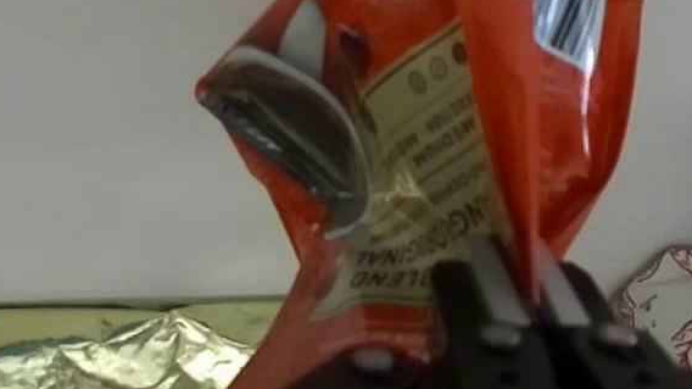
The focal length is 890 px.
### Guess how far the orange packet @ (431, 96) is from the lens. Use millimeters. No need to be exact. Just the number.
165

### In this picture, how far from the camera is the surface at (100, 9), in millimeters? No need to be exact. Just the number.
288

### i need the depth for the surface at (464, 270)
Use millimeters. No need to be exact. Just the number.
160

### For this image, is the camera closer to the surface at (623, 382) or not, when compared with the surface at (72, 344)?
Yes

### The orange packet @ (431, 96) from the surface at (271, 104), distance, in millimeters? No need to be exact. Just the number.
35

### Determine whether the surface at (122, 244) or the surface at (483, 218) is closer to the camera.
surface at (483, 218)

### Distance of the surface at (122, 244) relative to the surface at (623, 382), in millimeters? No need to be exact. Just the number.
291

